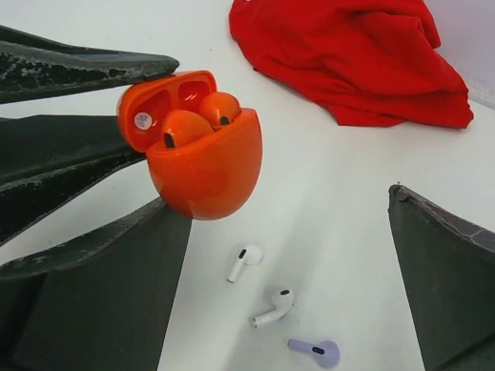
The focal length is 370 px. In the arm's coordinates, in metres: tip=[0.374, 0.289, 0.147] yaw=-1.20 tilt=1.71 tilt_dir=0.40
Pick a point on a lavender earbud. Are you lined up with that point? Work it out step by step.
Lavender earbud: pixel (325, 353)
Spot straight below the gripper: (241, 327)
Gap right in the picture ~ 0.054 m
Gap up in the picture ~ -0.013 m
Picture right, in the arm's axes = (cos(yaw), sin(yaw)) = (cos(-1.20), sin(-1.20)) = (0.362, -0.932)
Picture up, in the arm's axes = (-sin(yaw), cos(yaw)) = (0.932, 0.362)
Move = gap right * picture right + gap up * picture up = 0.054 * (0.362, -0.932) + (-0.013) * (0.932, 0.362) = (0.007, -0.055) m
Goal = tip + move = (0.374, 0.289) + (0.007, -0.055) = (0.381, 0.234) m
Distance to move = sqrt(0.007**2 + (-0.055)**2) = 0.055 m
Lined up (within 0.02 m)? 0.055 >= 0.02, so no
